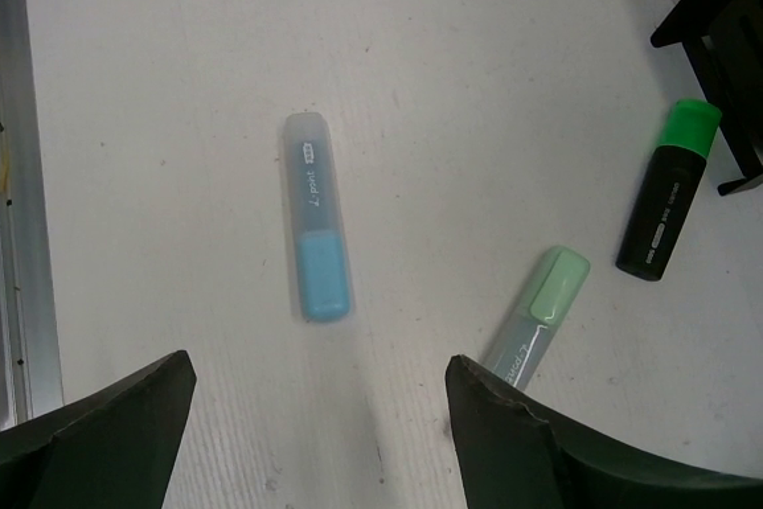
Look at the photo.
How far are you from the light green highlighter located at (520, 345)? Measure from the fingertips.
Around 5.8 inches to the light green highlighter located at (520, 345).

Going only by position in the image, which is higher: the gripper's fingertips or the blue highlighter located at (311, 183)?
The blue highlighter located at (311, 183) is higher in the image.

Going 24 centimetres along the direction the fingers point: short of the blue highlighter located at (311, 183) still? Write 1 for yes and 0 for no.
0

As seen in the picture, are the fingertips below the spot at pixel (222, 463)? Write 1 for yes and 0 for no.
0.

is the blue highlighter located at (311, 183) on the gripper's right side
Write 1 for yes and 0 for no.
0

